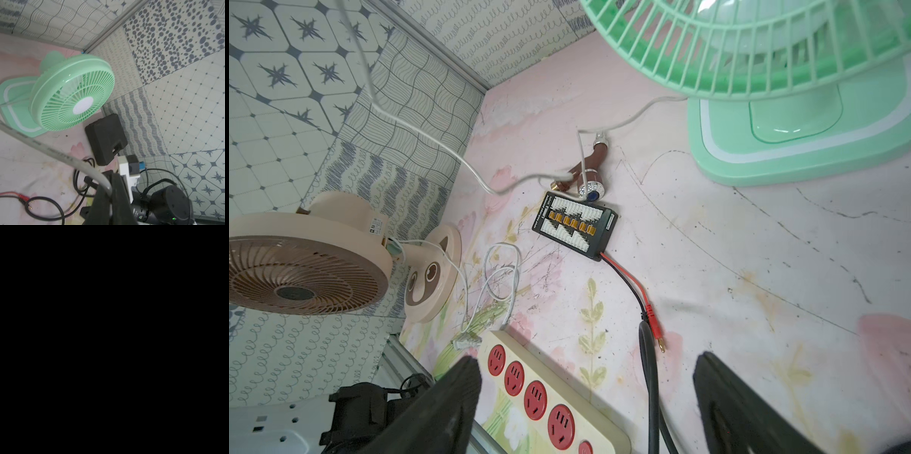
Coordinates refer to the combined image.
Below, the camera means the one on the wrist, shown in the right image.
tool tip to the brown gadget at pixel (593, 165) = 316mm.
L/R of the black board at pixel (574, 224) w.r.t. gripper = Left.
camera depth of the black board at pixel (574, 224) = 368mm.
